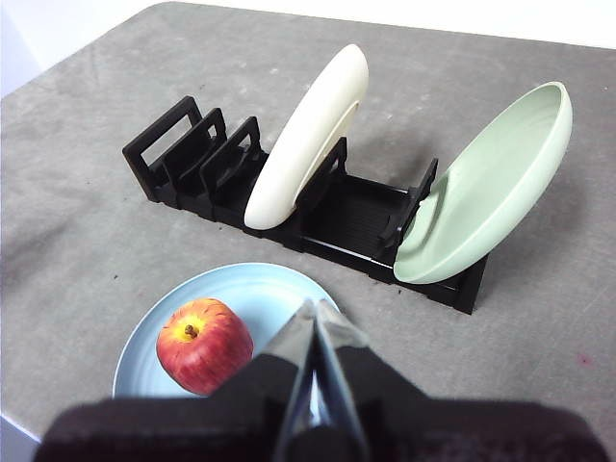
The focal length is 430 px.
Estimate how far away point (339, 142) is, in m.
0.455
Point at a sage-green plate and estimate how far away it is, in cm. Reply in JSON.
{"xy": [486, 192], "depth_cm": 39.4}
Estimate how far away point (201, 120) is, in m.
0.527
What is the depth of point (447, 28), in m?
0.744
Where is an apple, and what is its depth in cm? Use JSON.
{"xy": [204, 344], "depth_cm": 32.2}
